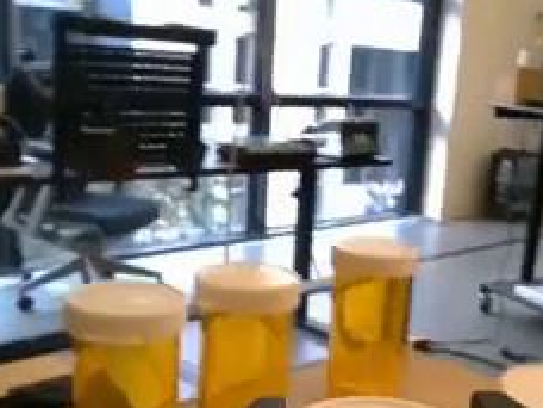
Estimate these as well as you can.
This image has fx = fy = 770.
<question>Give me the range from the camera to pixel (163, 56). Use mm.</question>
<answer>2260 mm</answer>
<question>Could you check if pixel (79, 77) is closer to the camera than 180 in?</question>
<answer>yes</answer>
